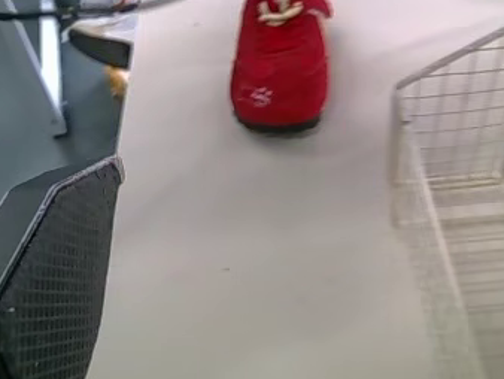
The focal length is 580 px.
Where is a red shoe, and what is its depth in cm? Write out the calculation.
Location: (279, 78)
Edges: (239, 44), (326, 49)
Size in the image = sqrt((326 - 239)**2 + (49 - 44)**2) = 87 px
Actual size ~ 6.5 cm
Distance from the camera = focal length * actual size / size in the image = 580 * 6.5 / 87 = 43.3 cm
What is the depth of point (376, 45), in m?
0.48
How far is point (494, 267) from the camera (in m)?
0.33
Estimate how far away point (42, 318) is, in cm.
6.9
